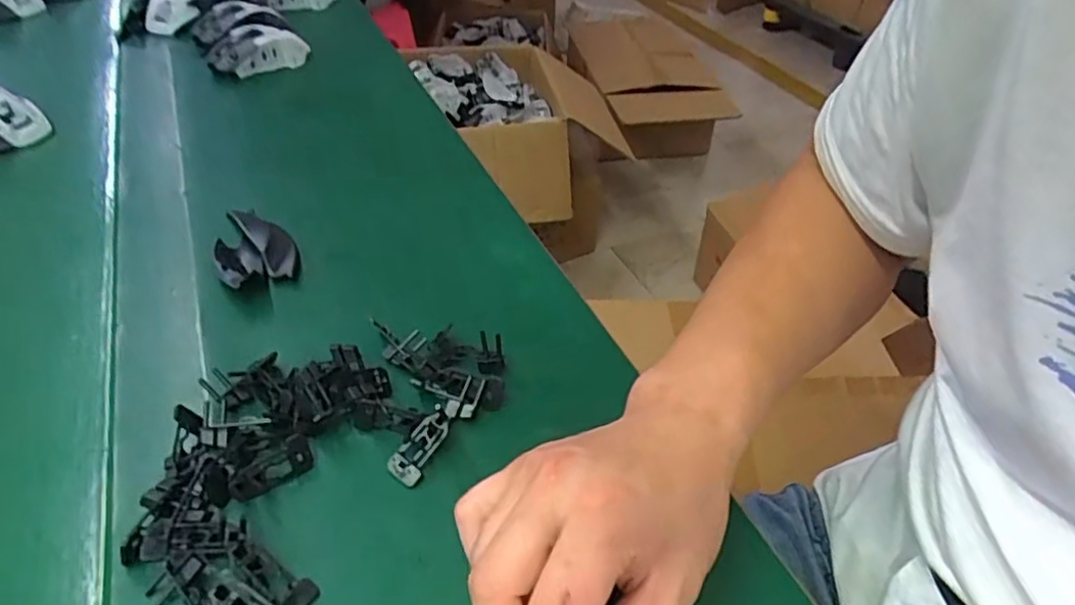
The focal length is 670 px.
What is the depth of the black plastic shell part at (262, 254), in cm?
48.6
